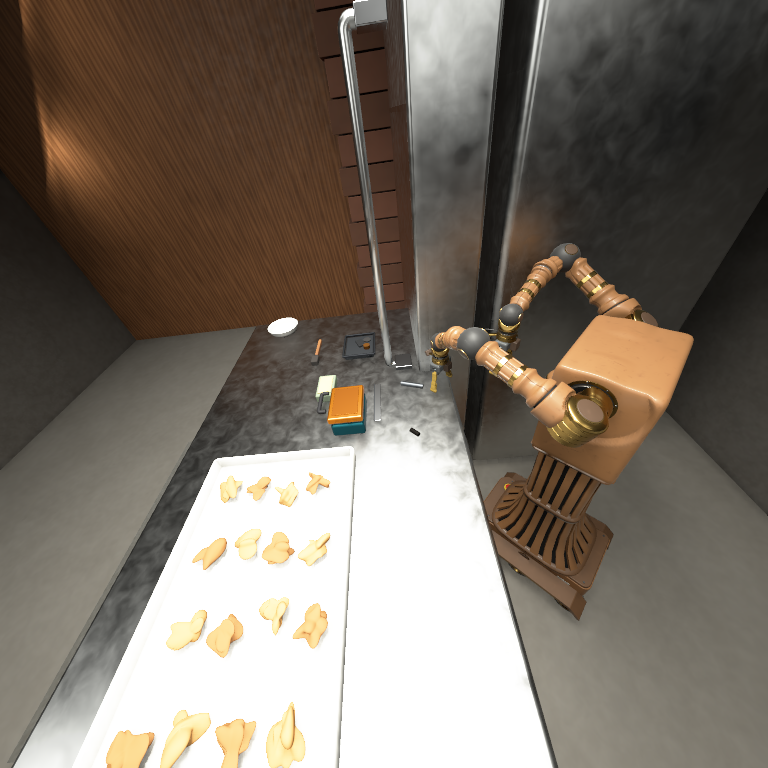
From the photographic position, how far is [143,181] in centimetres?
271.5

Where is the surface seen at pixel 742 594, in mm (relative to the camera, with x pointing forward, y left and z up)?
(1342, -1597, -938)

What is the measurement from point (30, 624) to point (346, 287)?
3.318m

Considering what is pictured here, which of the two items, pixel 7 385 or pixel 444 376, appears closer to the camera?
pixel 444 376

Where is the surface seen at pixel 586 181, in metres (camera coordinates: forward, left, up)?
(0.950, -0.638, 0.638)

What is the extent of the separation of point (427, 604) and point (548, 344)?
1146 millimetres

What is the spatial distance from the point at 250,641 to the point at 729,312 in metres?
2.590

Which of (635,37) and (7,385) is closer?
(635,37)

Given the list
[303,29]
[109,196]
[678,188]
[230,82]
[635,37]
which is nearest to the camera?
[635,37]

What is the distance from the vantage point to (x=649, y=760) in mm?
1049

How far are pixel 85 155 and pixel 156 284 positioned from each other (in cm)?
114.7

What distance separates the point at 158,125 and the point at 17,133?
117.0 centimetres

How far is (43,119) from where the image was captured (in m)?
2.425

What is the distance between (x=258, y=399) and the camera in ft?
4.615

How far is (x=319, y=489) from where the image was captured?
101.5 cm

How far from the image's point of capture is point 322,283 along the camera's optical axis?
338.5 cm

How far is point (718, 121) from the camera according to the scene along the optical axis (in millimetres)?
860

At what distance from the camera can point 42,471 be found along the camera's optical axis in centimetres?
237.1

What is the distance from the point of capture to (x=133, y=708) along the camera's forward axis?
67.0 centimetres

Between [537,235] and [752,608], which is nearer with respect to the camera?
[537,235]

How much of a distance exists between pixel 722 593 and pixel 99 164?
5.074 meters

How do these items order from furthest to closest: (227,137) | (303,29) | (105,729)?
1. (227,137)
2. (303,29)
3. (105,729)

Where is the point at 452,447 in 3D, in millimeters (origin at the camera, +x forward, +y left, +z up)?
(1087, -247, -229)
